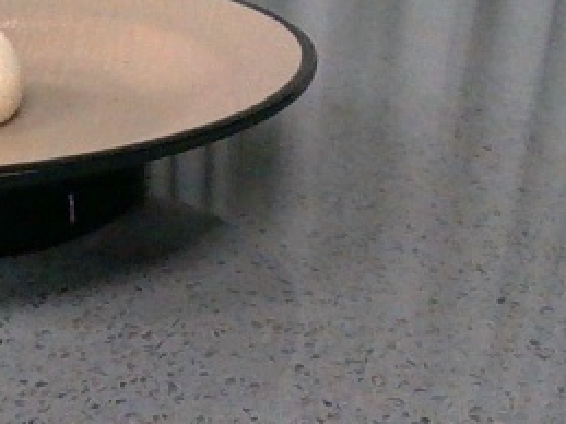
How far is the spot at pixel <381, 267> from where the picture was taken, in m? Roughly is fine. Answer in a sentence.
The estimated depth of the spot at pixel <381, 267> from the camera is 0.26 metres.
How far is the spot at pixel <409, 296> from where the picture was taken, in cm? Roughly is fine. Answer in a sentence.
The range from the camera to the spot at pixel <409, 296> is 25 centimetres.
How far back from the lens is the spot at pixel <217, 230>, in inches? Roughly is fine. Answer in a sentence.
The camera is separated from the spot at pixel <217, 230> by 11 inches.
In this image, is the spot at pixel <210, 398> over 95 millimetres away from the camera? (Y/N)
Y
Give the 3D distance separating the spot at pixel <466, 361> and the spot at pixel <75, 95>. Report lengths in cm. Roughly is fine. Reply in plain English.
Straight-line distance, the spot at pixel <466, 361> to the spot at pixel <75, 95>: 18 centimetres.
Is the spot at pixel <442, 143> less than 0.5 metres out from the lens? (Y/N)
Y
